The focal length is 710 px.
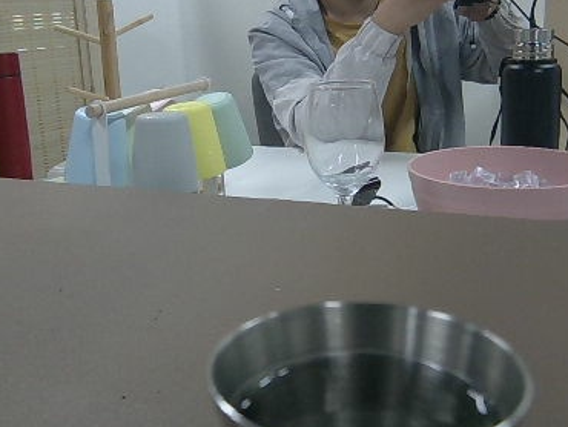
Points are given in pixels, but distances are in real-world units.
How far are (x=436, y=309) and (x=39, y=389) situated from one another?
210 millimetres

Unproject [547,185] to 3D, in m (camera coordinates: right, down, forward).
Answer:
(0.286, -0.031, 0.781)

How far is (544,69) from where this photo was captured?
0.865 m

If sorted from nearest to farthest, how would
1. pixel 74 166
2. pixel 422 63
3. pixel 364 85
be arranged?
pixel 364 85
pixel 74 166
pixel 422 63

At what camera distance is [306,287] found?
1.428 ft

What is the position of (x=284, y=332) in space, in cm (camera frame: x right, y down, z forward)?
(0.0, 2.1, 12.7)

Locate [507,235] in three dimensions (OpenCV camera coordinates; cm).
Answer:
(15.9, 1.6, 51.2)

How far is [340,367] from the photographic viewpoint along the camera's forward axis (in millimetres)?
128

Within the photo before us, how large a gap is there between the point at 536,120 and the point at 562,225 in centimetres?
39.2

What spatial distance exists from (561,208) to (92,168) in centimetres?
47.9

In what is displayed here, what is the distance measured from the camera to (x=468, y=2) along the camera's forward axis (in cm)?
120.5

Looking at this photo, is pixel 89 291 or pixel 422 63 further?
pixel 422 63

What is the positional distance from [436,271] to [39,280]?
0.840 ft

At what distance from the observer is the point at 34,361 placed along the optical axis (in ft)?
1.176

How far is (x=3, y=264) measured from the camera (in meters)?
0.494

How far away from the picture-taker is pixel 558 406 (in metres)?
0.305

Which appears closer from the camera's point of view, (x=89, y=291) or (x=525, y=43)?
(x=89, y=291)

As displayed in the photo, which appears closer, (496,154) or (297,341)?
(297,341)

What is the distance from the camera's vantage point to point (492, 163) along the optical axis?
81.9 centimetres

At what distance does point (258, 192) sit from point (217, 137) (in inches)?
9.07

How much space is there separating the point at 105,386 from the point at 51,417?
0.030m

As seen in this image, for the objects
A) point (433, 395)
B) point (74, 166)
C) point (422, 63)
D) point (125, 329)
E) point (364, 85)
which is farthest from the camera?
point (422, 63)

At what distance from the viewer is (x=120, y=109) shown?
79.9cm
